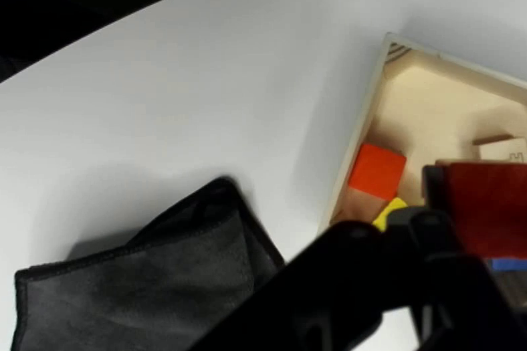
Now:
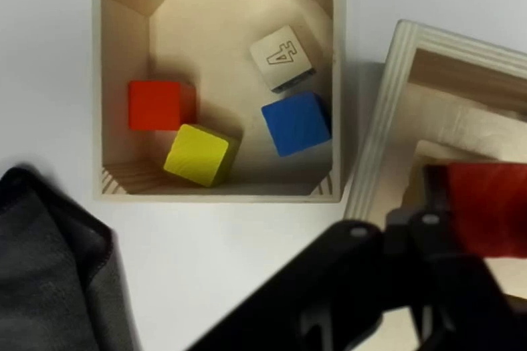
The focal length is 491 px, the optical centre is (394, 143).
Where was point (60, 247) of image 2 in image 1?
[247, 270]
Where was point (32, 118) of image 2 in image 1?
[252, 137]
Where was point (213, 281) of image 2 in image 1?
hidden
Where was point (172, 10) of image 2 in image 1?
[408, 80]
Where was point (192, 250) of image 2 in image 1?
hidden
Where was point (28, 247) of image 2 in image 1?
[224, 263]
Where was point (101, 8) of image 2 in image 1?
[377, 80]
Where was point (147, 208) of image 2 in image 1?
hidden
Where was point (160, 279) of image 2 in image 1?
hidden
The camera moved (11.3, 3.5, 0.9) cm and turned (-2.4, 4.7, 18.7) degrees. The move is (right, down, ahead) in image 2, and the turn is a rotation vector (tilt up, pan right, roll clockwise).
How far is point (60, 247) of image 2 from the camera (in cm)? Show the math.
Match in image 1: (247, 270)
Lens distortion: small
Without the rotation = (247, 270) rotated by (2.4, -4.7, -18.7) degrees = (251, 299)
Shift in x = 251 − 60 = 191 px
Pixels from centre = 251 − 394 = -143 px
Depth = (focal length × move right − pixels from centre × move ahead) / shift = (491 × 11.3 − (-143) × 0.9) / 191 = (5548.3 − (-128.7)) / 191 = 5677 / 191 = 29.7 cm
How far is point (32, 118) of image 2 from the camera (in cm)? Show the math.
Match in image 1: (252, 137)
Lens distortion: small
Without the rotation = (252, 137) rotated by (2.4, -4.7, -18.7) degrees = (210, 170)
Shift in x = 210 − 32 = 178 px
Pixels from centre = 210 − 394 = -184 px
Depth = (focal length × move right − pixels from centre × move ahead) / shift = (491 × 11.3 − (-184) × 0.9) / 178 = (5548.3 − (-165.6)) / 178 = 5713.9 / 178 = 32.1 cm
